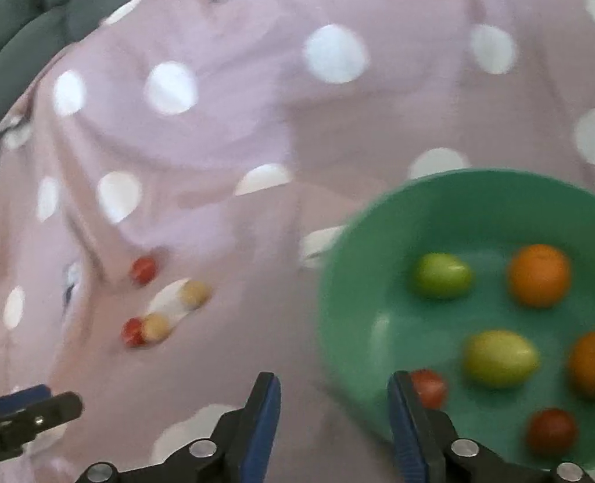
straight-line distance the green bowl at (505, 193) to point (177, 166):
37.9 centimetres
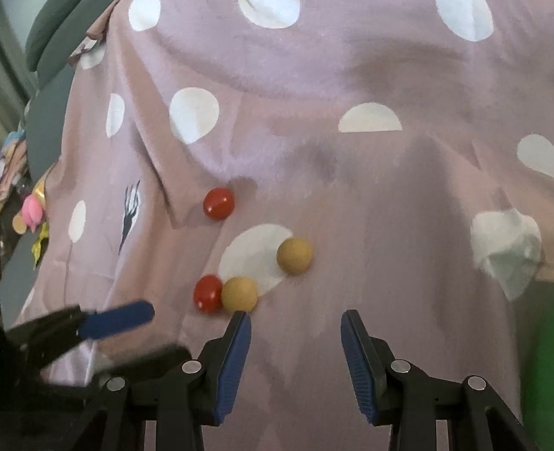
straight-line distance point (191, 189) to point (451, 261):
25.2 centimetres
